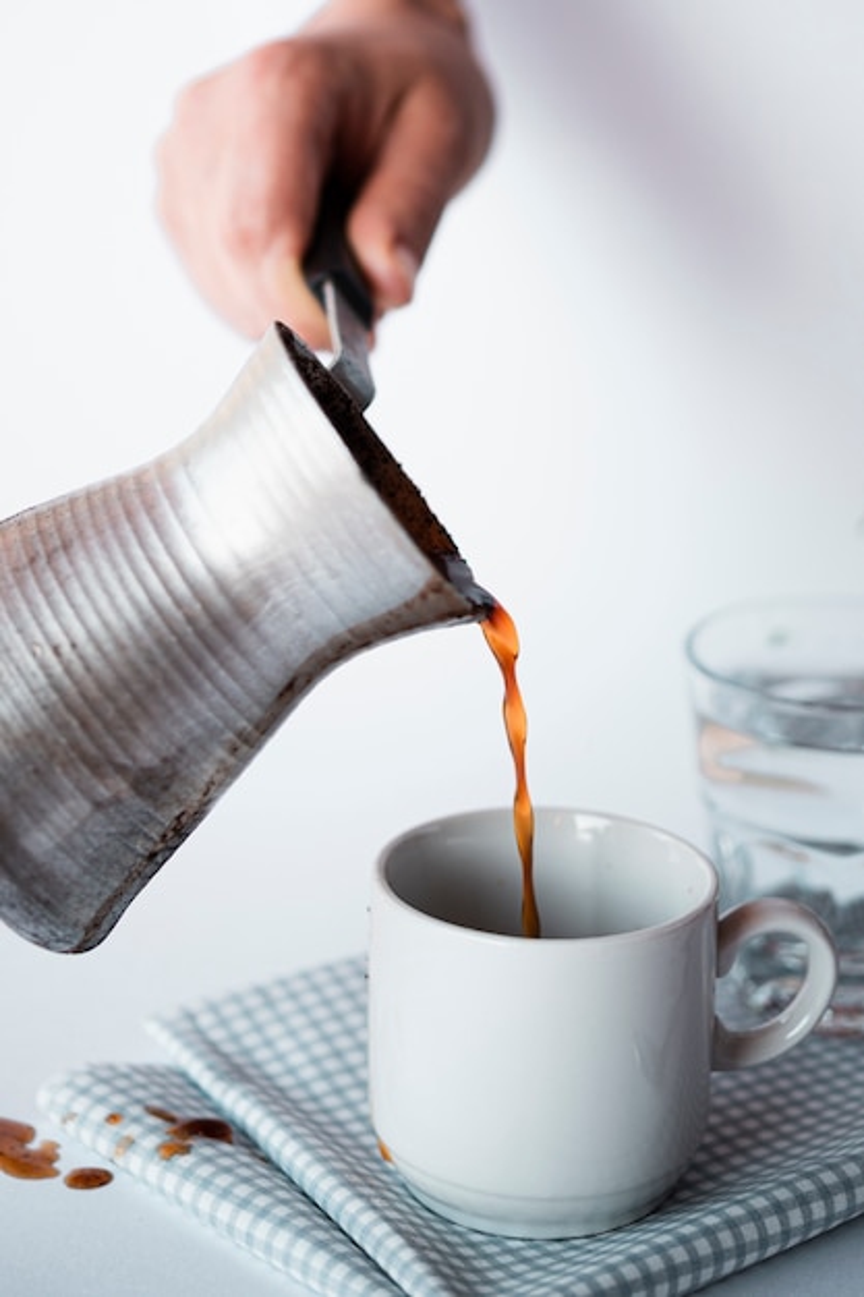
**Question:** Ignore everything else; how wide is the white ceramic mug at pixel <556, 1016>? A rough figure will do. Say it as you would aloud.
**Answer:** Eight centimetres

**Question:** What is the true length of the mug rim, not its size in pixels? A rough figure will do. Say it as you would aloud.
**Answer:** Seven centimetres

**Question:** How far are the mug handle at pixel <807, 993> and the white ceramic mug at pixel <556, 1016> from each other? A rough figure will do. Say it as you would aloud.
**Answer:** Seven centimetres

**Question:** Measured side to side, is the mug handle at pixel <807, 993> larger than 1 centimetre?
**Answer:** Yes

